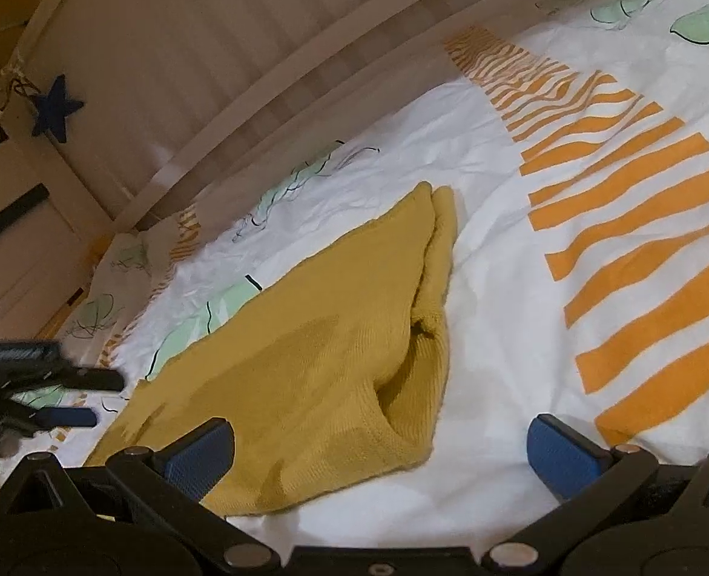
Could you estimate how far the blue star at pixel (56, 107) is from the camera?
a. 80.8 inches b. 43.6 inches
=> b
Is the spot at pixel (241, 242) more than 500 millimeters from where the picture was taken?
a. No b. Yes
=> b
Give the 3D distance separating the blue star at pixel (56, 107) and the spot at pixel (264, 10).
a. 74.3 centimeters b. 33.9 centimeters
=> a
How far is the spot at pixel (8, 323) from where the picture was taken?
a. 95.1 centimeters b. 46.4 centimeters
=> a
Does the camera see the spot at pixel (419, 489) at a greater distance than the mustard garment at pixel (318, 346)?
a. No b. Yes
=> a
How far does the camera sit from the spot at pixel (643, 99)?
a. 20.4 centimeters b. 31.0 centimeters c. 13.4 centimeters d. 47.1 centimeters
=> a
